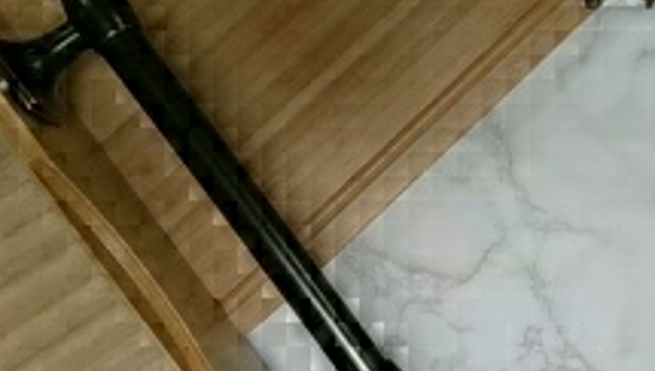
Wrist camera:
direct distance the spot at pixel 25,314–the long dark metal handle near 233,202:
14.6 cm
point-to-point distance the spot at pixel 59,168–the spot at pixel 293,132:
13.2 cm
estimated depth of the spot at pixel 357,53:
51.8 cm
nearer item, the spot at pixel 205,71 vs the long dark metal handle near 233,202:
the long dark metal handle near 233,202
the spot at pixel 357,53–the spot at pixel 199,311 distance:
16.2 cm
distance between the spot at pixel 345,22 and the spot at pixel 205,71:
8.1 cm
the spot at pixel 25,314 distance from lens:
52.3 cm
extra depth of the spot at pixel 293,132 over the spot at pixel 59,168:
8.3 cm
